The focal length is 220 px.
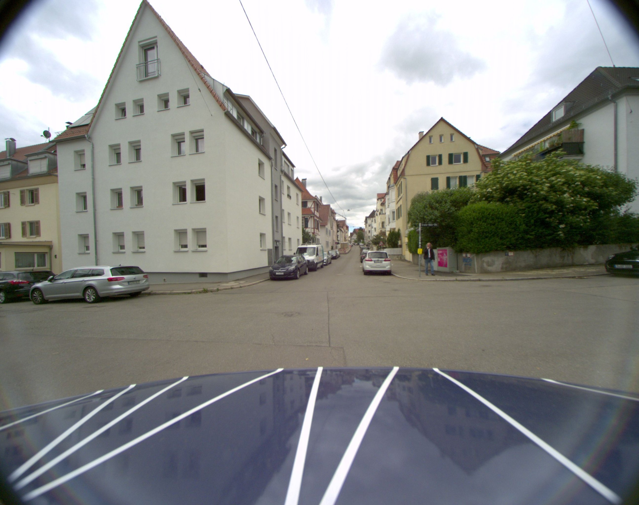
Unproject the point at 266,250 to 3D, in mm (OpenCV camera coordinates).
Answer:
(-4295, -356, 17760)

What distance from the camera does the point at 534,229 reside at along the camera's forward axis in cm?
1084

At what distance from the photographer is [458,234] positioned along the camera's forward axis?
1233 centimetres

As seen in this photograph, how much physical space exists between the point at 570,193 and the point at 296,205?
21.7 metres

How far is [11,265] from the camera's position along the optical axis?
17666 mm

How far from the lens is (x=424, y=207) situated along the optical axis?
547 inches

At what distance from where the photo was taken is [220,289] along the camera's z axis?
35.9ft

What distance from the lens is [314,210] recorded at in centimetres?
3667

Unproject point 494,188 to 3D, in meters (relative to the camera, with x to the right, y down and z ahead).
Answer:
(8.80, -3.34, 11.33)

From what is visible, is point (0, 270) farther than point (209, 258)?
Yes

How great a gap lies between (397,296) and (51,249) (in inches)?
1147

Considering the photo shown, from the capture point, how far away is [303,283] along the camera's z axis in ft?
40.7

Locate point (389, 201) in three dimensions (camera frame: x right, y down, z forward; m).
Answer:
(11.67, -9.03, 38.12)

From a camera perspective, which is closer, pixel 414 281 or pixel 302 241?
pixel 414 281

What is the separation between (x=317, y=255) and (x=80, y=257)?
16516mm

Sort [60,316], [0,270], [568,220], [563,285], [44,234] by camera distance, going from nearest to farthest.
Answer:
[60,316] < [563,285] < [568,220] < [0,270] < [44,234]

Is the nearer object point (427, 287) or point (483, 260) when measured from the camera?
point (427, 287)

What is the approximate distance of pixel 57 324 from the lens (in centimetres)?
632

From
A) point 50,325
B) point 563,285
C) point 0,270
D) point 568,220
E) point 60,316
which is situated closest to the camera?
point 50,325

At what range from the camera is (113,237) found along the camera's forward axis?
1462cm

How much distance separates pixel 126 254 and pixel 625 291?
2253 centimetres

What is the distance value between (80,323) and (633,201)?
89.3ft

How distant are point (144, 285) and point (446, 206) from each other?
1617cm
